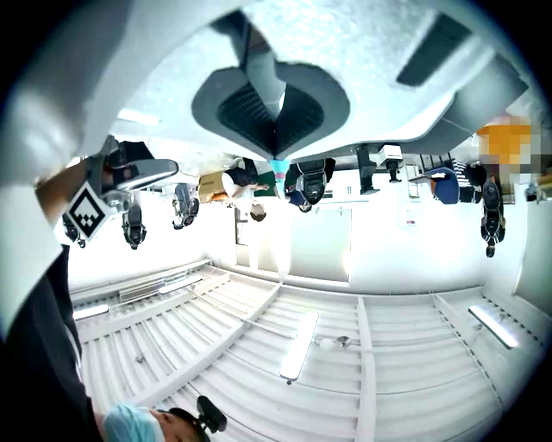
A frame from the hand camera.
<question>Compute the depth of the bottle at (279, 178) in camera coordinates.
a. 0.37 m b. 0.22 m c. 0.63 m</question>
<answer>a</answer>
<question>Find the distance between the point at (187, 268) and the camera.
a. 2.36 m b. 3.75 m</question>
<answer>b</answer>
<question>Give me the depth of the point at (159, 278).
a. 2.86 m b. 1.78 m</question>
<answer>a</answer>
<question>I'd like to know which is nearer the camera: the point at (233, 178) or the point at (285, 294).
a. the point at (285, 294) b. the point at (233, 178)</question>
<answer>b</answer>
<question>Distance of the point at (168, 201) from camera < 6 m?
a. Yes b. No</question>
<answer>a</answer>
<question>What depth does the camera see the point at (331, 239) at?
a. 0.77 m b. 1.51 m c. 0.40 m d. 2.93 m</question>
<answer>d</answer>
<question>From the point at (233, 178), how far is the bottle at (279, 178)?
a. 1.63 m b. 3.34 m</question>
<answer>a</answer>
